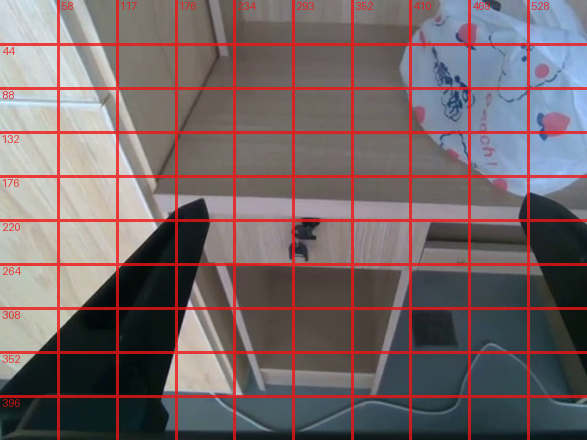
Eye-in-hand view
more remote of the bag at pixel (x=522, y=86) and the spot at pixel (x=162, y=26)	spot at pixel (x=162, y=26)
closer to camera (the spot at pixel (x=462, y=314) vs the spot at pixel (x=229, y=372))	spot at pixel (x=229, y=372)
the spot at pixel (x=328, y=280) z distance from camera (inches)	41.0
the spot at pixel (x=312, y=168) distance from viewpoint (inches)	19.2
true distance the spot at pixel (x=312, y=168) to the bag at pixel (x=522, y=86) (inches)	9.4
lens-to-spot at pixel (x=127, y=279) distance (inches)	3.7
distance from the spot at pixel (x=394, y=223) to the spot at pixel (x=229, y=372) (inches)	22.3
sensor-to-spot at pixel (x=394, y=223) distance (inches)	19.1
